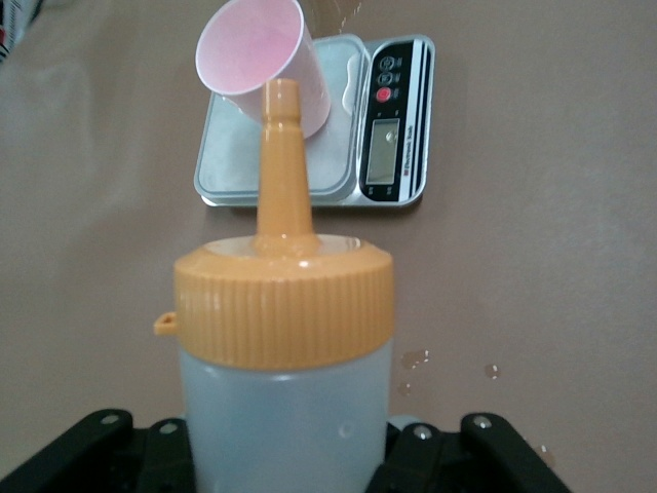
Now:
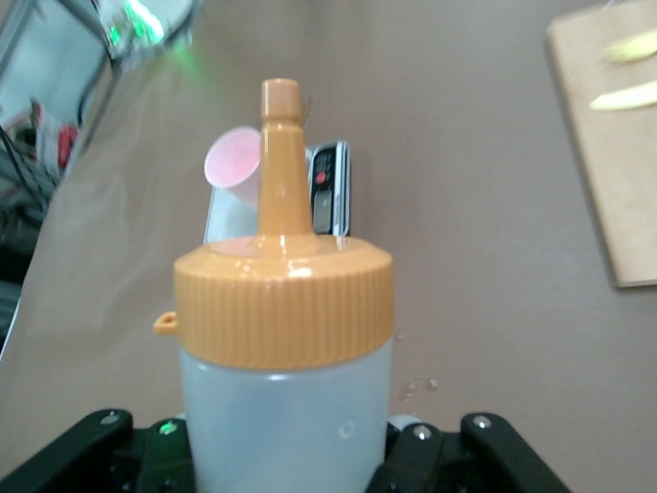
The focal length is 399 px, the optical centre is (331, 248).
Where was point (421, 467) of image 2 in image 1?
on the gripper
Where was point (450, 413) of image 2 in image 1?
out of view
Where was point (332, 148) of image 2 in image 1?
[405, 46]
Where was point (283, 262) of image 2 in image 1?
moved
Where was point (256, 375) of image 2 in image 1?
moved
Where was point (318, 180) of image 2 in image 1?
[380, 98]
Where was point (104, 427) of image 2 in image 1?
on the gripper
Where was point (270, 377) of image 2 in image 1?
moved
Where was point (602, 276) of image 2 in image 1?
out of view
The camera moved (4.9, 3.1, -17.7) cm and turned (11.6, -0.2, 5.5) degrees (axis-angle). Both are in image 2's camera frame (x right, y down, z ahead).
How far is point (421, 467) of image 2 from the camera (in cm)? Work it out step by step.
Same point in image 1: it moves with the camera, so can't triangulate
Depth by eye ≈ 9.6 cm
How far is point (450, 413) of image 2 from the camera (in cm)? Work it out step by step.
Same point in image 1: out of view, so can't triangulate
Depth by eye ≈ 37.7 cm
